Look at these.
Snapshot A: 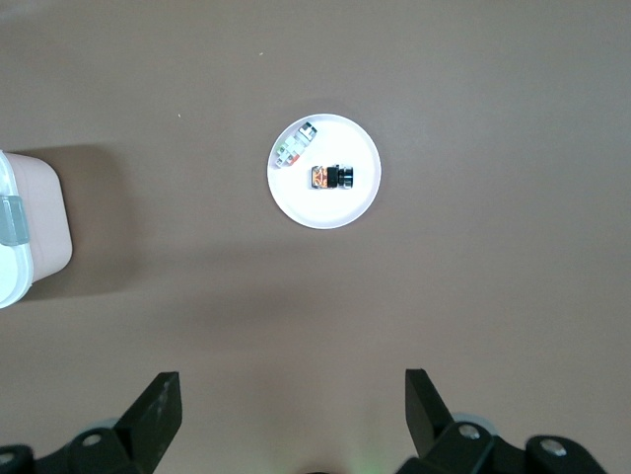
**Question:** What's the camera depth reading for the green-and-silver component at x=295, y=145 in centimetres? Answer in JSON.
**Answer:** {"estimate_cm": 59.8}

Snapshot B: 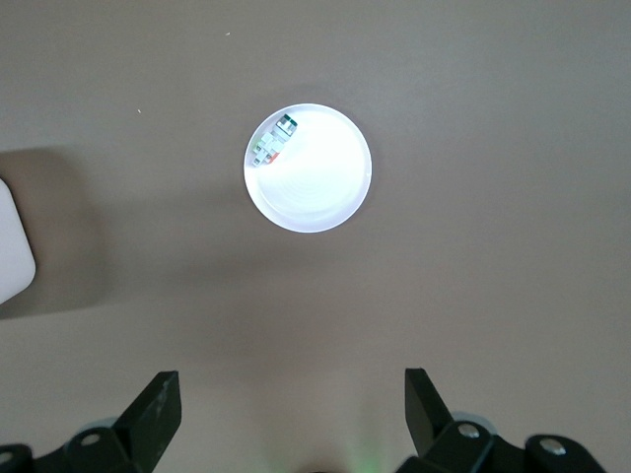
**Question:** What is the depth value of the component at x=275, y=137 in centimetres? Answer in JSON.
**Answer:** {"estimate_cm": 52.6}

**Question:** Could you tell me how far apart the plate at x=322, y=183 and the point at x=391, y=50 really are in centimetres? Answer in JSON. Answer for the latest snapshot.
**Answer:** {"estimate_cm": 20.8}

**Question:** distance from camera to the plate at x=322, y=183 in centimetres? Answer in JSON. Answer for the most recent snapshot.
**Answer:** {"estimate_cm": 56.9}

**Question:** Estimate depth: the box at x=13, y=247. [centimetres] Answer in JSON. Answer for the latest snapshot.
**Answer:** {"estimate_cm": 54.7}

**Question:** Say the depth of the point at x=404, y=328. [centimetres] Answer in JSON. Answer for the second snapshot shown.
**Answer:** {"estimate_cm": 63.3}

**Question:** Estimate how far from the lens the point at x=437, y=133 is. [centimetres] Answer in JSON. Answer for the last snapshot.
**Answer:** {"estimate_cm": 55.4}

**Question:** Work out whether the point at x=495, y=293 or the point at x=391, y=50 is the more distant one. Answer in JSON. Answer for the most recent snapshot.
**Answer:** {"estimate": "point at x=495, y=293"}

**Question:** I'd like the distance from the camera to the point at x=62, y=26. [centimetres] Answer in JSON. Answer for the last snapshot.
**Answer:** {"estimate_cm": 51.6}

